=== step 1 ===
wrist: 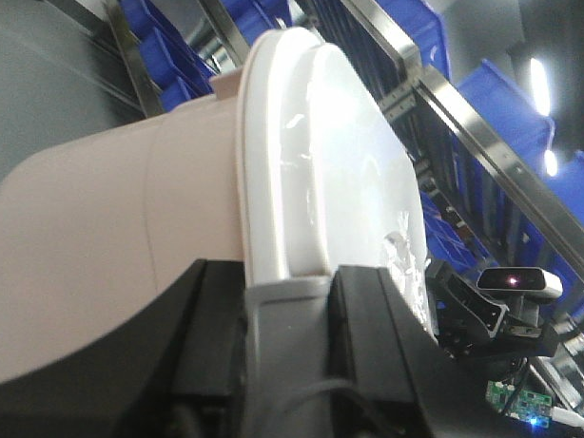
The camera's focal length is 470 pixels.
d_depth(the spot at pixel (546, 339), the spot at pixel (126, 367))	317 mm
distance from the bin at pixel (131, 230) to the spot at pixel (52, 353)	53 mm
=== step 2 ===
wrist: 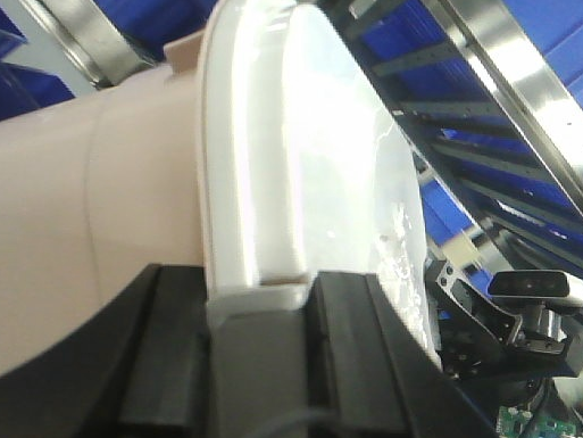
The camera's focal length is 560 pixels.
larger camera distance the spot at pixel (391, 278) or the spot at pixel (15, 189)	the spot at pixel (391, 278)
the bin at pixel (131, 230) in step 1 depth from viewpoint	149 mm
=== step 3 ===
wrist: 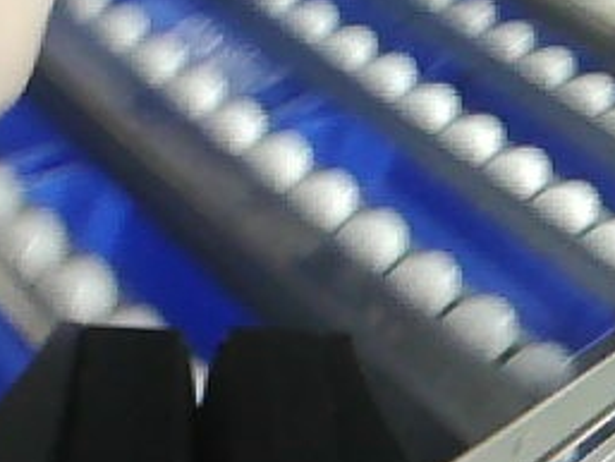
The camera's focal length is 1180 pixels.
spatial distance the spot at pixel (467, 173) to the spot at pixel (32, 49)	281 mm
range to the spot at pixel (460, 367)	527 mm
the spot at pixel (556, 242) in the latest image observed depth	656 mm
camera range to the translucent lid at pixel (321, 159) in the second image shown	133 mm
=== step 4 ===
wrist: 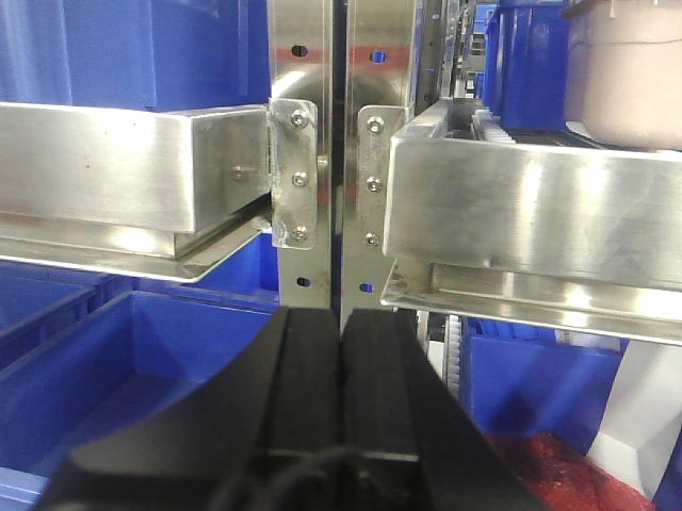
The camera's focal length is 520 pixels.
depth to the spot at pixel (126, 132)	298 mm
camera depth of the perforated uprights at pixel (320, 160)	420 mm
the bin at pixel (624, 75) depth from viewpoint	497 mm
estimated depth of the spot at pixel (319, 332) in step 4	104 mm
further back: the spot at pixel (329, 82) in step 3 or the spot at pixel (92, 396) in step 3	the spot at pixel (329, 82) in step 3
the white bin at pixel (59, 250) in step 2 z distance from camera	133 mm
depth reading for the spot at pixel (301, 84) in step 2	119 mm
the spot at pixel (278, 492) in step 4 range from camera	64 mm
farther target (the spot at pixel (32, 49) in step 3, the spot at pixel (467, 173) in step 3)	the spot at pixel (467, 173) in step 3
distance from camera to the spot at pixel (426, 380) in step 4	86 mm
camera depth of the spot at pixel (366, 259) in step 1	159 mm
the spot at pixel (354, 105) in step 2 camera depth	162 mm
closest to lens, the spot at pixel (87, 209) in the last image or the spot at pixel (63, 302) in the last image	the spot at pixel (87, 209) in the last image
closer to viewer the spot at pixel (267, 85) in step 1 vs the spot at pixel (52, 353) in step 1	the spot at pixel (267, 85) in step 1
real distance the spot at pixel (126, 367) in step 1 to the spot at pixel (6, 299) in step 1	125 mm
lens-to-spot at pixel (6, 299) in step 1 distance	170 mm
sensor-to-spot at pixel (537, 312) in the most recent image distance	309 mm
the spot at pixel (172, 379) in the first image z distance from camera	80 mm
